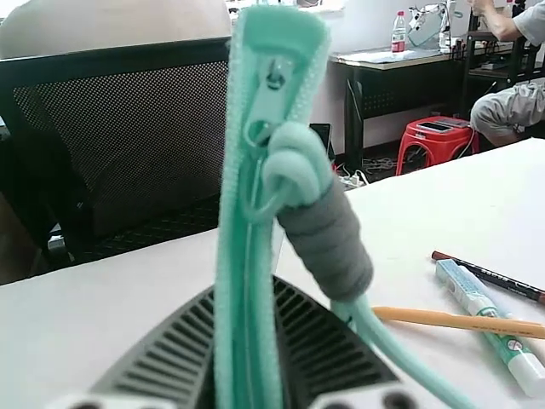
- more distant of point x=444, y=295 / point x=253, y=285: Point x=444, y=295.
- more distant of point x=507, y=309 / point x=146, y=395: Point x=507, y=309.
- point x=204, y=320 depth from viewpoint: 4.0 inches.
